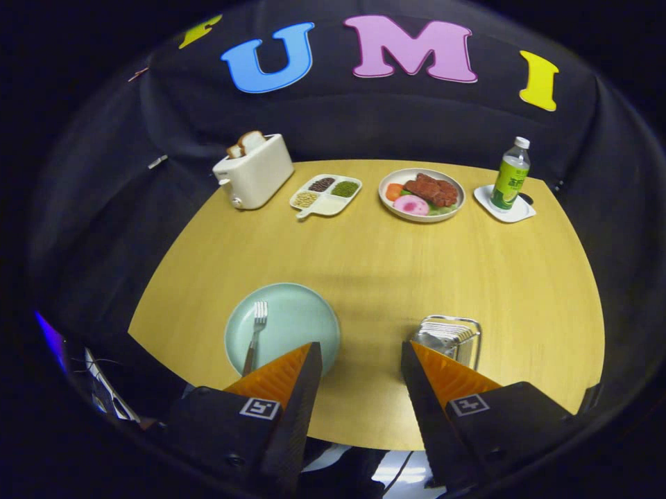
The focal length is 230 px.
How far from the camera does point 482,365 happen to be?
238mm

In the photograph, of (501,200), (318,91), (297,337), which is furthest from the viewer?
(318,91)

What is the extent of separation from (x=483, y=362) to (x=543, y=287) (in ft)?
0.65

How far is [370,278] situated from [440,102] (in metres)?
0.57

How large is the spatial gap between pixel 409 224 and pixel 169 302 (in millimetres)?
620

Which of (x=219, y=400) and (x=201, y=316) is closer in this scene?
(x=219, y=400)

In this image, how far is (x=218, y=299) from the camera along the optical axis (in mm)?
433

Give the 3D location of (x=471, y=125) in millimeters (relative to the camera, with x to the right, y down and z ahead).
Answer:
(375, -419, 464)

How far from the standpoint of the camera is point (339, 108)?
0.54 metres

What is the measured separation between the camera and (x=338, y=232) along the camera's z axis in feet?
1.60

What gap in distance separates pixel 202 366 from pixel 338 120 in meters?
0.79

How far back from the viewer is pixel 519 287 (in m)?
0.29

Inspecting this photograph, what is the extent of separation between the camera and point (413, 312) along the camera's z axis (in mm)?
329

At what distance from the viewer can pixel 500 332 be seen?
0.852 feet

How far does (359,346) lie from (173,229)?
108.1 centimetres

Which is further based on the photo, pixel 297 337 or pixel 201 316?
pixel 201 316

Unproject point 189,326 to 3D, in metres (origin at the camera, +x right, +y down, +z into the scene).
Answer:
(-0.321, 0.185, 0.398)

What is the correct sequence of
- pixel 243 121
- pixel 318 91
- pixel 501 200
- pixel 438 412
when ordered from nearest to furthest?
pixel 438 412
pixel 501 200
pixel 318 91
pixel 243 121

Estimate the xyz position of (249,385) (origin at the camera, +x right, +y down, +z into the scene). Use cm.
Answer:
(-4.5, 7.7, 8.9)

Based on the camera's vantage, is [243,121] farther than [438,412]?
Yes

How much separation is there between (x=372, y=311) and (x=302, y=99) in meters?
0.68

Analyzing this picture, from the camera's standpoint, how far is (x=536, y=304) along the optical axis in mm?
259

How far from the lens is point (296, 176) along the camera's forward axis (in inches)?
27.43
